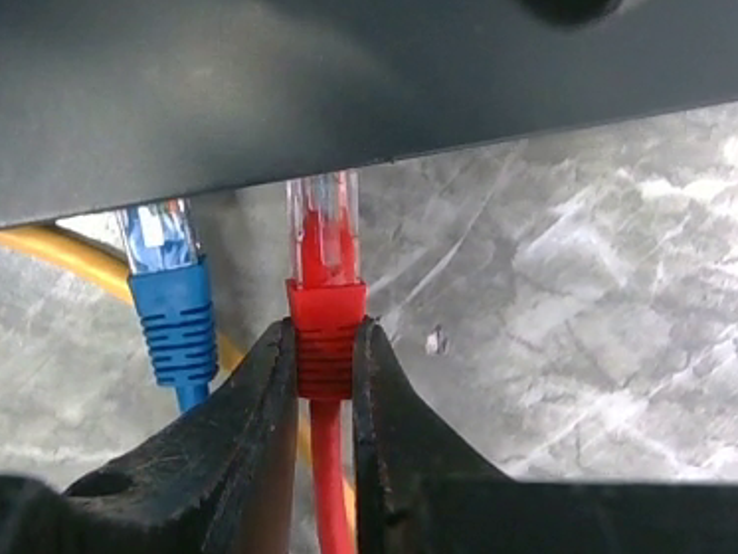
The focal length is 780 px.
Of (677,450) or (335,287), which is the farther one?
(677,450)

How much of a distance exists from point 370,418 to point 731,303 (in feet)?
0.367

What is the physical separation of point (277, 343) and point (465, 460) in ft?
0.166

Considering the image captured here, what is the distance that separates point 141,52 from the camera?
4.68 inches

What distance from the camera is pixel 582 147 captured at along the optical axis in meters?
0.159

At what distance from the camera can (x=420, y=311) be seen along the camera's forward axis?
0.540 feet

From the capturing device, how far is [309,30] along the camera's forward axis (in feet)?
0.394

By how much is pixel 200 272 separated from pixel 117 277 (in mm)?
22

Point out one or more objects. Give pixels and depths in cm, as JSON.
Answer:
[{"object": "red plug", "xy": [323, 289], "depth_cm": 13.9}]

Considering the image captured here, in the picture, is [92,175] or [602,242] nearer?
[92,175]

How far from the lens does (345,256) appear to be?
0.460 ft

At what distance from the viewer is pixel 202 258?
0.462ft

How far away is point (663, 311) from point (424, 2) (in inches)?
3.57

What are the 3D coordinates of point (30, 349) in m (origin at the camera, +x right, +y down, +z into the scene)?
(-0.069, 0.015, 0.157)

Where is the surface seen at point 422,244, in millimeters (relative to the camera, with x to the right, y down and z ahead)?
(11, -7, 161)

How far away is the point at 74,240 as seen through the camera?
0.150 m

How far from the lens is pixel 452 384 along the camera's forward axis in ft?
0.559
